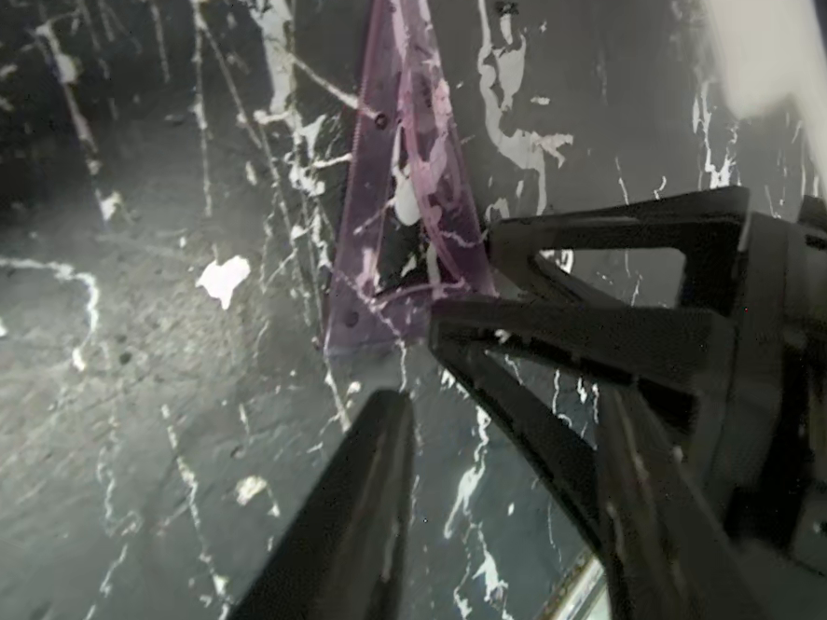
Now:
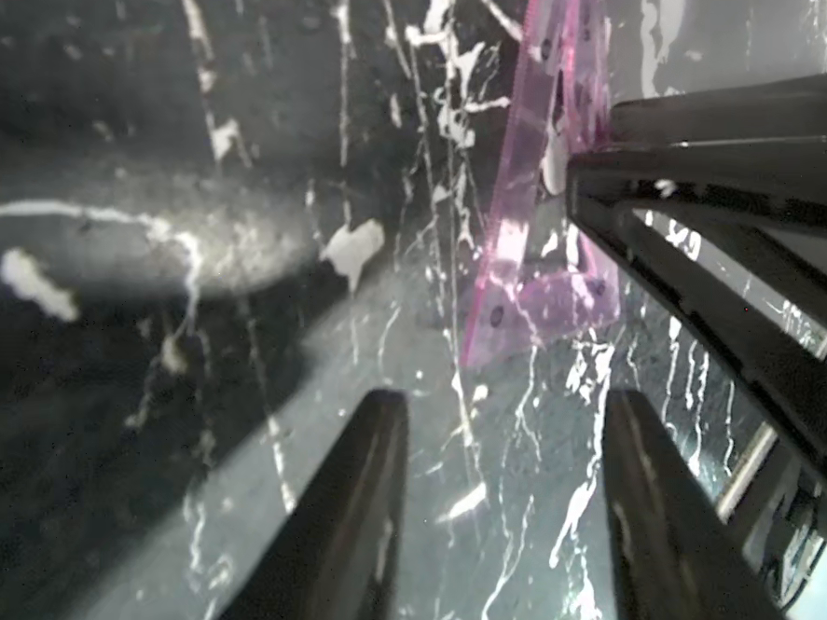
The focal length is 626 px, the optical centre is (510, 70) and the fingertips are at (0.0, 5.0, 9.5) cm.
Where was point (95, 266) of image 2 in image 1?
[18, 298]
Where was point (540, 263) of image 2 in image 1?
[400, 281]
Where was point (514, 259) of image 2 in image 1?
[372, 278]
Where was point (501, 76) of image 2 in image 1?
[344, 138]
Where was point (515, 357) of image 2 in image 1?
[384, 358]
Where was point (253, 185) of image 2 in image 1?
[136, 236]
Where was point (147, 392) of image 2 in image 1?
[63, 386]
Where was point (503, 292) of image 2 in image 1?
[362, 302]
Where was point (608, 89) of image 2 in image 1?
[452, 136]
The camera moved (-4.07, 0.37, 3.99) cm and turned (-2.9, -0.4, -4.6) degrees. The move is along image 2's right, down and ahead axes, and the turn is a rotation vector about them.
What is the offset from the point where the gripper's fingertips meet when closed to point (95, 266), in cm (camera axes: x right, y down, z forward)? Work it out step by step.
In image 1: (18, 298)
Lens distortion: small
Corrected for the turn = (18, 298) rotated by (2.9, 0.4, 4.6) degrees = (17, 223)
Disparity in x = 17 − 95 = -78 px
Pixels from centre = 17 − 510 = -493 px
Depth = (focal length × move right − pixels from centre × move ahead) / disparity = (626 × (-4.07) − (-493) × 3.99) / (-78) = (-2547.82 − (-1967.07)) / (-78) = -580.75 / (-78) = 7.4 cm
Right of the camera = (x − centre x) × depth / focal length = (95 − 510) × 7.4 / 626 = -4.9 cm
Down from the camera = (y − centre y) × depth / focal length = (266 − 70) × 7.4 / 626 = 2.3 cm
Offset = (right, down, depth) − fingertips = (-4.9, 2.3, 7.4) − (0.0, 5.0, 9.5) = (-4.9, -2.7, -2.1) cm
Would the fingertips close on that exact spot? no
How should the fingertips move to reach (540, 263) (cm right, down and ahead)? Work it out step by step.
In image 1: (400, 281)
Lens distortion: small
Corrected for the turn = (400, 281) rotated by (2.9, 0.4, 4.6) degrees = (391, 237)
Disparity in x = 391 − 540 = -149 px
Pixels from centre = 391 − 510 = -119 px
Depth = (focal length × move right − pixels from centre × move ahead) / disparity = (626 × (-4.07) − (-119) × 3.99) / (-149) = (-2547.82 − (-474.81)) / (-149) = -2073.01 / (-149) = 13.9 cm
Right of the camera ≈ 0.7 cm
Down from the camera ≈ 4.0 cm
Offset = (right, down, depth) − fingertips = (0.7, 4.0, 13.9) − (0.0, 5.0, 9.5) = (0.7, -1.0, 4.4) cm
Would the fingertips close on that exact spot? no
